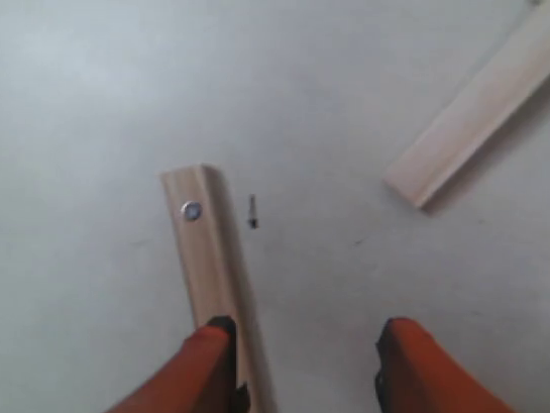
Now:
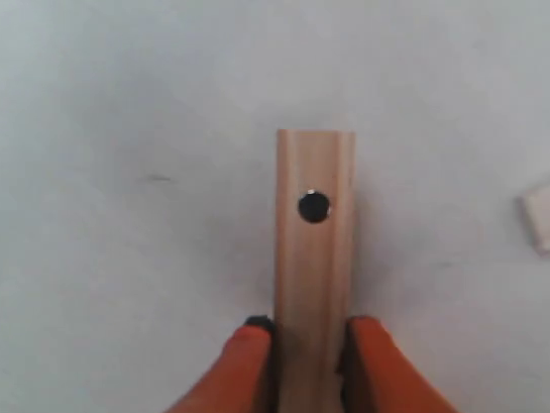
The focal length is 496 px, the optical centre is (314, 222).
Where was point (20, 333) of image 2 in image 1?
[79, 377]
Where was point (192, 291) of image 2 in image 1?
[176, 316]
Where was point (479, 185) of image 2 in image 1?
[347, 176]
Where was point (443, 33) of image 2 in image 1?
[280, 84]
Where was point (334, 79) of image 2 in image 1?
[222, 140]
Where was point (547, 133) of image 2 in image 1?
[380, 123]
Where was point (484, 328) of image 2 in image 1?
[396, 285]
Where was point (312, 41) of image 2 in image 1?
[200, 122]
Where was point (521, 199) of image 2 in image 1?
[382, 176]
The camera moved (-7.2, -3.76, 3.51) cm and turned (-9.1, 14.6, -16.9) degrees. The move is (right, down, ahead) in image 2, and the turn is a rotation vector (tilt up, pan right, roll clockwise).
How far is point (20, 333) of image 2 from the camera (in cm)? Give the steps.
Same point in image 1: (79, 377)
Lens distortion: small
With the camera's turn undone = (79, 377) rotated by (9.1, -14.6, 16.9) degrees = (-121, 209)
Parallax in x = -121 − 20 = -141 px
Pixels from centre = -121 − 314 = -435 px
Depth = (focal length × move right − pixels from centre × move ahead) / parallax = (496 × (-7.2) − (-435) × 3.51) / (-141) = (-3571.2 − (-1526.85)) / (-141) = -2044.35 / (-141) = 14.5 cm
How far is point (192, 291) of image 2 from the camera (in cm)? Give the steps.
Same point in image 1: (176, 316)
Lens distortion: small
With the camera's turn undone = (176, 316) rotated by (9.1, -14.6, 16.9) degrees = (17, 175)
Parallax in x = 17 − 192 = -175 px
Pixels from centre = 17 − 314 = -297 px
Depth = (focal length × move right − pixels from centre × move ahead) / parallax = (496 × (-7.2) − (-297) × 3.51) / (-175) = (-3571.2 − (-1042.47)) / (-175) = -2528.73 / (-175) = 14.4 cm
